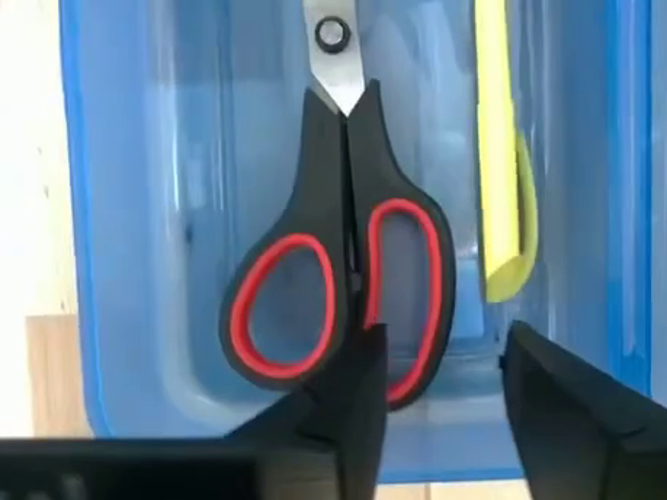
In the left-right direction, the pencil at (502, 160) is displaced from the claw by 0.8 in to the right.
The gripper is lined up with the scissors at (342, 276) once it moves 1.1 in to the left and 0.2 in up.
To aim directly at the pencil at (502, 160), the end effector must shift, in its own camera frame, up.
For the fingertips to be even with the scissors at (342, 276), the arm must advance 1.2 in.
Along the gripper's pointing direction, the pencil at (502, 160) lies ahead of the fingertips by 1.9 in.
